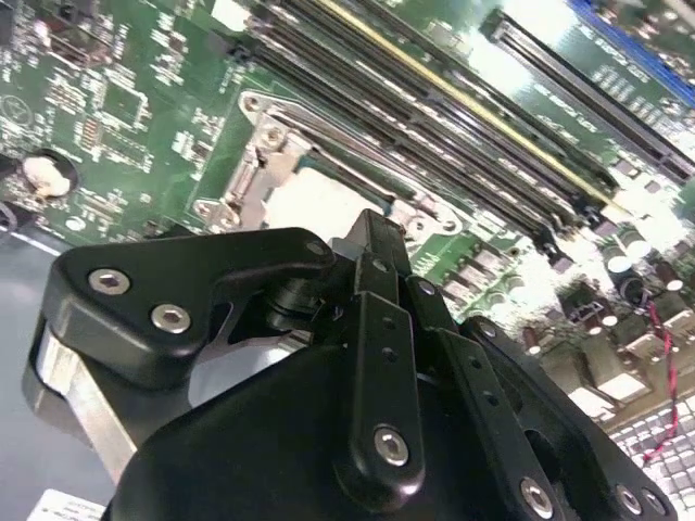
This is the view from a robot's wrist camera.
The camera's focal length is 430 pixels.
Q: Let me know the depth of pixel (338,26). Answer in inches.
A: 5.6 in.
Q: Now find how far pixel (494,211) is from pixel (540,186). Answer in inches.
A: About 0.8 in.
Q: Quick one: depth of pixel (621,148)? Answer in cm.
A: It's roughly 15.7 cm from the lens.
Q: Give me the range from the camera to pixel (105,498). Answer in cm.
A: I'd say 16.1 cm.
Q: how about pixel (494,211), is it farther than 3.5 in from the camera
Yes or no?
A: Yes
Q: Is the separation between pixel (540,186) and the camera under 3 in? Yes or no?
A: No
